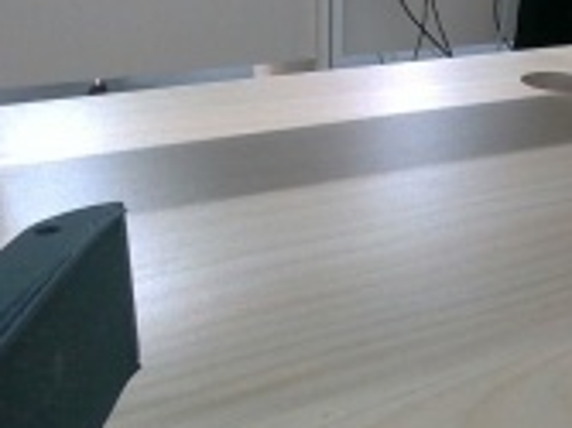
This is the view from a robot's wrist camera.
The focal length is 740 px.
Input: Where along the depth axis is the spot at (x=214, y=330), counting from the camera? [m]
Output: approximately 0.239 m
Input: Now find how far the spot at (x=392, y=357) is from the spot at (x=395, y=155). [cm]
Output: approximately 17.4 cm
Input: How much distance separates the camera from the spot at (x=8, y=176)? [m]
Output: approximately 0.358 m
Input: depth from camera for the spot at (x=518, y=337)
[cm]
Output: approximately 22.8 cm
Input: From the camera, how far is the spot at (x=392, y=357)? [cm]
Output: approximately 22.1 cm
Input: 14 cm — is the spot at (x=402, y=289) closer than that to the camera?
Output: no
